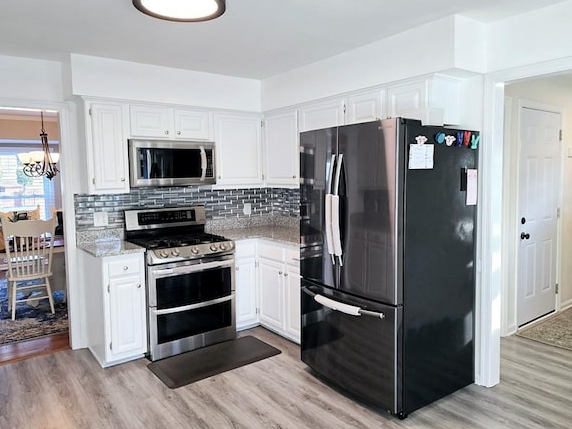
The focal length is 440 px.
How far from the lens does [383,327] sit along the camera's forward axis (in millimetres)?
2583

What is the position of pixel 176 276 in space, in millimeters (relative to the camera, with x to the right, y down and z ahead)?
(-883, 500, 3553)

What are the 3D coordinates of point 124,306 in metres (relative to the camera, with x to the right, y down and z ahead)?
(-1.24, 0.71, 3.40)

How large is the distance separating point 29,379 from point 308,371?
203 centimetres

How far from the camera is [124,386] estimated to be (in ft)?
10.1

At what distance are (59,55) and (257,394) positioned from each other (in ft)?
9.57

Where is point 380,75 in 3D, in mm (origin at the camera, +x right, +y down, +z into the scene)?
(673, -990, 3112)

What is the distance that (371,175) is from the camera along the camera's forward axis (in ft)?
8.46

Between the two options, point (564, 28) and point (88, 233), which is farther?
point (88, 233)

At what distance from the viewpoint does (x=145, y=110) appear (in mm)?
3720

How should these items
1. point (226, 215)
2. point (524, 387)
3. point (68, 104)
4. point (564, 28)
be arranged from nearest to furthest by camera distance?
point (564, 28) → point (524, 387) → point (68, 104) → point (226, 215)

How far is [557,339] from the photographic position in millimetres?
3808

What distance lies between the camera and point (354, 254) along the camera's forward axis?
2.73m

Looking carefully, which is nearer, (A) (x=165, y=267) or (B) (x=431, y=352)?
(B) (x=431, y=352)

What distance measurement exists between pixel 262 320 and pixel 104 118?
2267mm

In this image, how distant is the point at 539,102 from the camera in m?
4.02

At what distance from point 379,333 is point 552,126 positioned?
9.89ft

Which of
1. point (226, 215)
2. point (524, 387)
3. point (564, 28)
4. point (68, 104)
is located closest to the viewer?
point (564, 28)

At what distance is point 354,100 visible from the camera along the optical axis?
3365 millimetres

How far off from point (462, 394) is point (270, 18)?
2.70 metres

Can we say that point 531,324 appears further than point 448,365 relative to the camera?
Yes

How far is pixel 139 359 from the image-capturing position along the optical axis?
11.6 ft

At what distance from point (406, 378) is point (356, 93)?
2.04 metres
